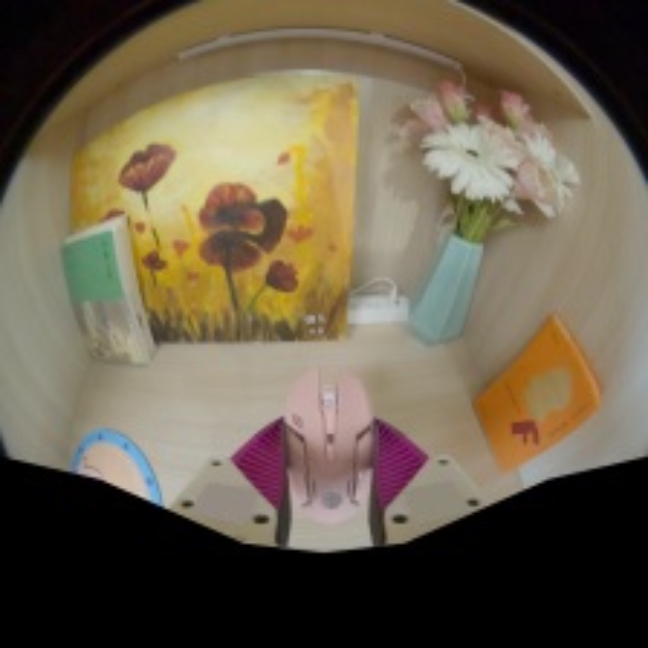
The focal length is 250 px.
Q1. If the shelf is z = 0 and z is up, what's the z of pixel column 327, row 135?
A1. around 30.4 centimeters

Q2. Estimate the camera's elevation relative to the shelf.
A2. around 31.4 centimeters

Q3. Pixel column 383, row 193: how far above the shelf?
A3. around 21.4 centimeters

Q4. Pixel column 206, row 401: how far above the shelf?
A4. around 0.0 centimeters

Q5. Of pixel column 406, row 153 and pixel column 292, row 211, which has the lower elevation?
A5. pixel column 292, row 211

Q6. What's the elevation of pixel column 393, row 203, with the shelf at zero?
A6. around 19.8 centimeters

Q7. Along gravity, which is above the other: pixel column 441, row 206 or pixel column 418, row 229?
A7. pixel column 441, row 206

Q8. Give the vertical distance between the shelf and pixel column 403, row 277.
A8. around 5.8 centimeters

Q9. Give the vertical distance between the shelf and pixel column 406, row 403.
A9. around 0.0 centimeters

